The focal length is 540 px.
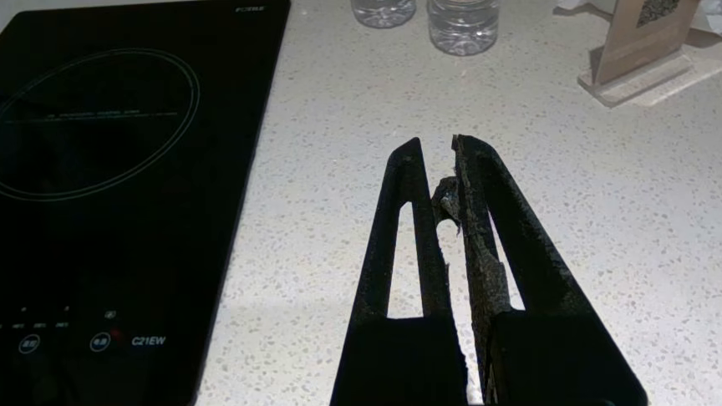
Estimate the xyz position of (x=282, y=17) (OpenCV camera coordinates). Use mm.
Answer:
(-80, -193, 557)

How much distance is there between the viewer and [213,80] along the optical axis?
50.8 cm

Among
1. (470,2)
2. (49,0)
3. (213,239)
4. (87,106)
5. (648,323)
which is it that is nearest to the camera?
(648,323)

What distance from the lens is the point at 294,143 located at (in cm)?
45.0

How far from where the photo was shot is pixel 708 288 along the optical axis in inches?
12.89

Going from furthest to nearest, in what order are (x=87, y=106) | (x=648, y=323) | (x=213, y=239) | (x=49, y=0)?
(x=49, y=0) > (x=87, y=106) > (x=213, y=239) > (x=648, y=323)

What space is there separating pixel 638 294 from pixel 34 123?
51.3 centimetres

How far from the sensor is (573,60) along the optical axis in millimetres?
466

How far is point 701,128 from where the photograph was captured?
1.317 feet

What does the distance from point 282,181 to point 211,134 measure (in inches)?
3.43

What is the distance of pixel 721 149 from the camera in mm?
387

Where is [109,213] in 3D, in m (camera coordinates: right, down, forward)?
(-0.189, 0.007, 0.425)

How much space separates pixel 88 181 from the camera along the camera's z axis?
44.8cm

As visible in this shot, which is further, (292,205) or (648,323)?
(292,205)

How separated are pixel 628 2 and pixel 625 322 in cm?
22.7

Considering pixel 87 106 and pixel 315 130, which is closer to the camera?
pixel 315 130

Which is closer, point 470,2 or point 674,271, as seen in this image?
point 674,271

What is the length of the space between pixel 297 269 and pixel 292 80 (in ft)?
0.654

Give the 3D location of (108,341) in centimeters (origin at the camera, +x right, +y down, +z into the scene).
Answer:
(-15.9, 8.7, 36.2)

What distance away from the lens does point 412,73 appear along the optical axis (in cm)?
48.4

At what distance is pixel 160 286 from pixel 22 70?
0.321m

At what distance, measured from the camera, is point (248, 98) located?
0.487 meters

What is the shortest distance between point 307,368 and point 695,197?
0.292 meters
